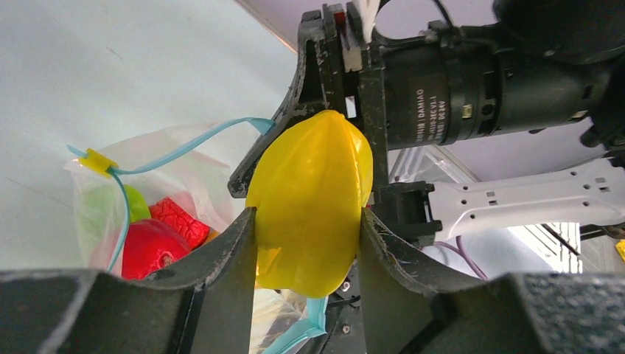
Prompt: So how much further back is the surface at (93, 130) than the surface at (518, 57), then? Tell me briefly.
Response: By about 23.7 centimetres.

Prompt: Which object has the greater depth, the surface at (555, 234) or the surface at (220, 153)? Tell me briefly.
Response: The surface at (555, 234) sits farther back.

Prompt: What distance separates the surface at (481, 165) from the camera? Tell me briefly.
Response: Its depth is about 68.1 centimetres.

Prompt: whether the surface at (221, 90) is farther from the viewer than the surface at (527, 126)
Response: yes

